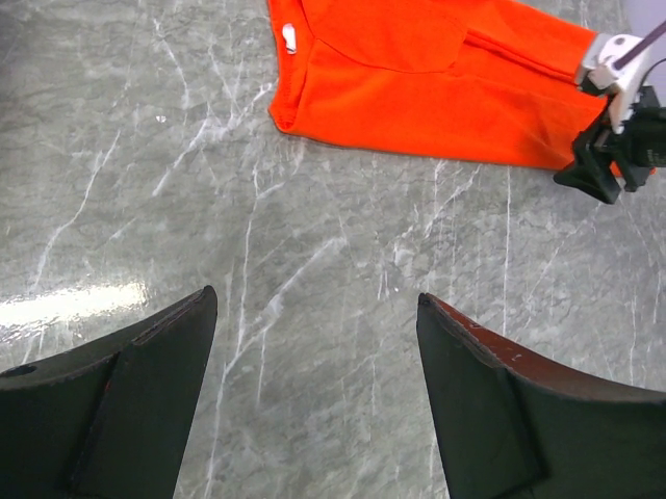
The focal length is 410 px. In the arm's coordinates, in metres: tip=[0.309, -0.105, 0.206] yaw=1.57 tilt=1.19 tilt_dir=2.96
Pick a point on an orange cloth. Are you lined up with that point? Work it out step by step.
Orange cloth: pixel (440, 78)
Going straight down, the gripper lands at: (223, 333)
Error right in the image ≈ 0.212 m
Error up in the image ≈ 0.290 m
Image right, in the arm's axes = (cos(yaw), sin(yaw)) = (cos(1.57), sin(1.57)) = (0.001, 1.000)
Image up, in the arm's axes = (-sin(yaw), cos(yaw)) = (-1.000, 0.001)
Move = error right × image right + error up × image up = 0.212 × (0.001, 1.000) + 0.290 × (-1.000, 0.001) = (-0.290, 0.212) m
Target = tip + move = (0.309, -0.105) + (-0.290, 0.212) = (0.019, 0.107) m
Length of the move = √((-0.290)² + 0.212²) = 0.359 m
Lined up (within 0.02 m)? 0.359 ≥ 0.02, so no
